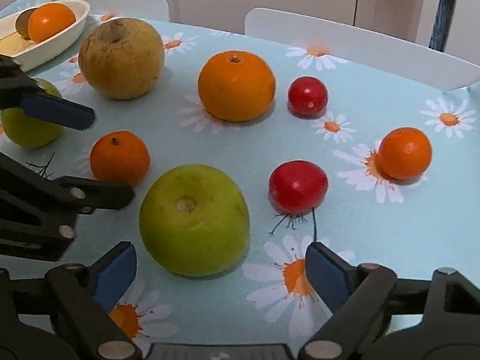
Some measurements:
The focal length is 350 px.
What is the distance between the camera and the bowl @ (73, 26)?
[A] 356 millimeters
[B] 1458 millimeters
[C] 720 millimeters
[A]
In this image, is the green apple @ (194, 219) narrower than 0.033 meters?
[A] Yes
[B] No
[B]
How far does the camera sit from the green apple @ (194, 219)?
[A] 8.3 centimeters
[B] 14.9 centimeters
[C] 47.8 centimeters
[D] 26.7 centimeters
[B]
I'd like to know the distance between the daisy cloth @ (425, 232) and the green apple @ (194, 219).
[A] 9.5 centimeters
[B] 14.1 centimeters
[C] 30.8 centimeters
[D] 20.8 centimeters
[B]
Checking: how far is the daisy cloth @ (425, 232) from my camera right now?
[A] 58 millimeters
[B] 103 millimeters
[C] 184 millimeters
[C]
